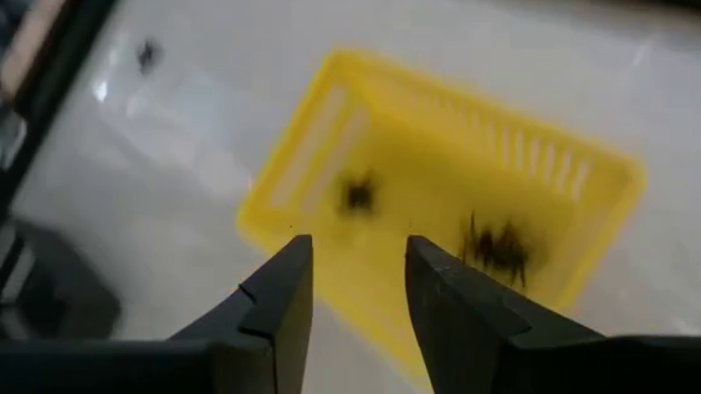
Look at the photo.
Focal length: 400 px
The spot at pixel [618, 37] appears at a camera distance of 21 cm.
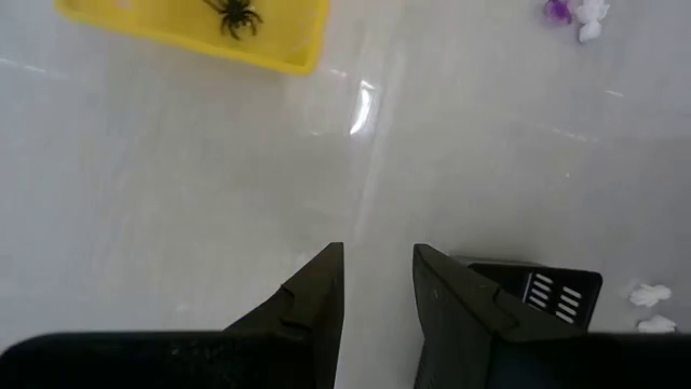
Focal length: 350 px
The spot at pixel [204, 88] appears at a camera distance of 21 cm.
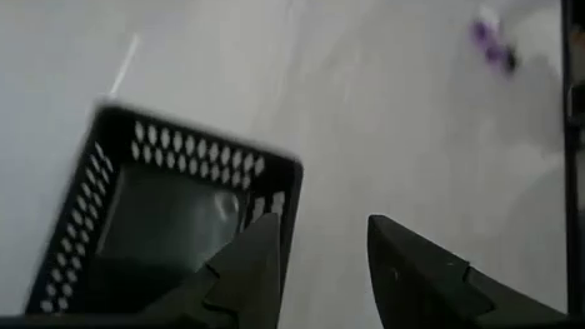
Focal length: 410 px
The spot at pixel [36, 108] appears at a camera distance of 23 cm.
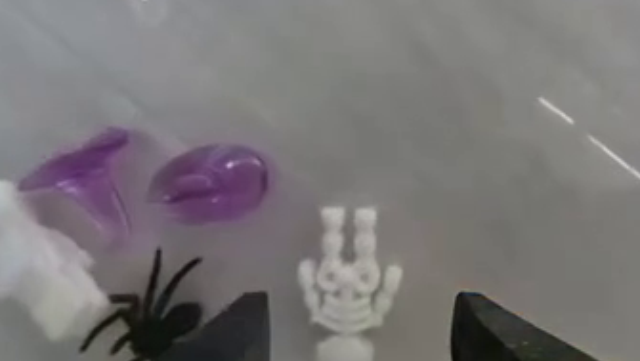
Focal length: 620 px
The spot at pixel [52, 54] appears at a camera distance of 12 cm.
